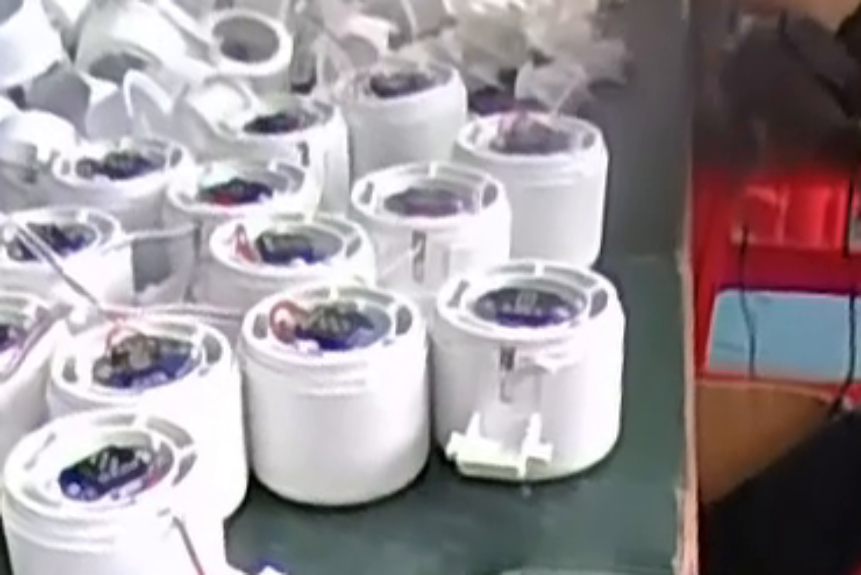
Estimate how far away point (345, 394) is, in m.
0.48
